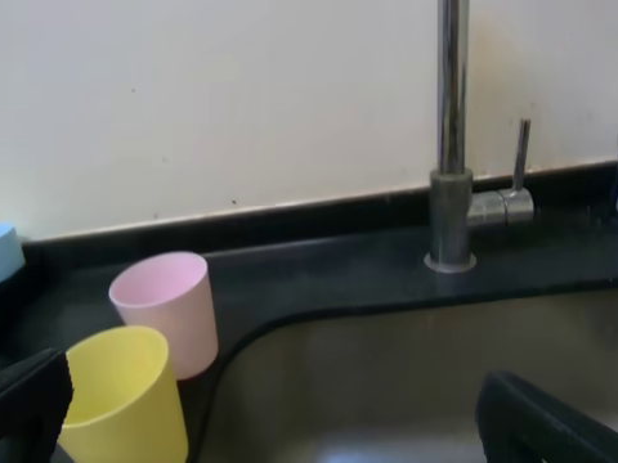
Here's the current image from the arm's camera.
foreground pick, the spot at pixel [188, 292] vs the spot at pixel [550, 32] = the spot at pixel [188, 292]
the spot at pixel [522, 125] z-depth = 37 cm
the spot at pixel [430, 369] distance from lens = 39 cm
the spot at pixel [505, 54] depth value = 43 cm
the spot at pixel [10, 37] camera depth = 41 cm
